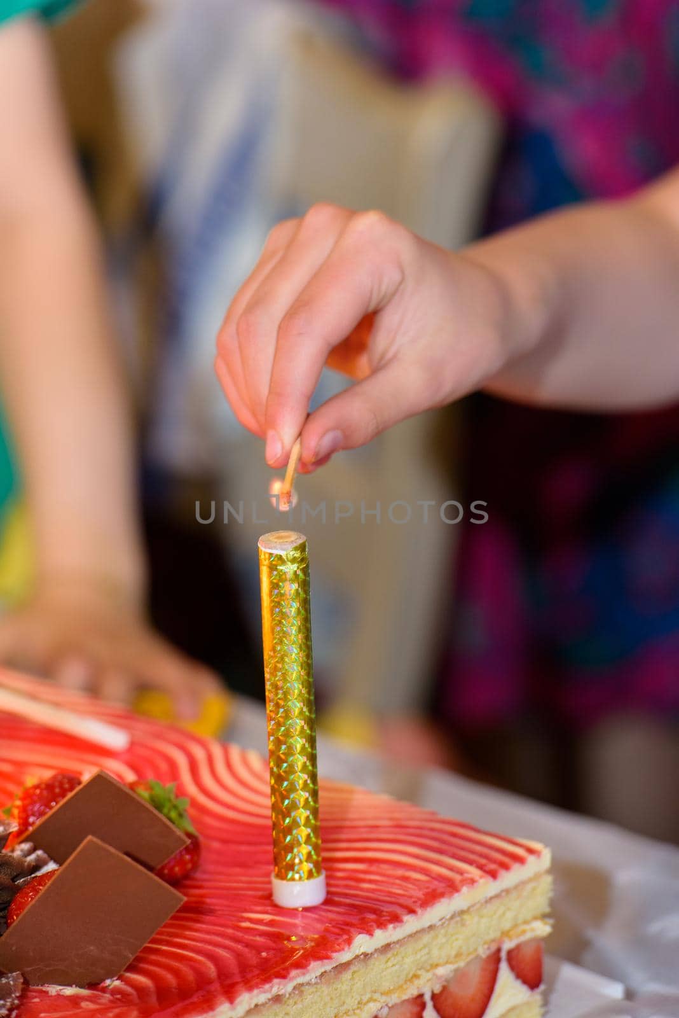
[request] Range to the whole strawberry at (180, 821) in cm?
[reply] 63.5 cm
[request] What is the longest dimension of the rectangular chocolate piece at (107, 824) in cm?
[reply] 4.5 cm
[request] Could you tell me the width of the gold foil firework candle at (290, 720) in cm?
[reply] 1.4 cm
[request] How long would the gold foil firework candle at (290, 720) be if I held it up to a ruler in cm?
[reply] 11.6 cm
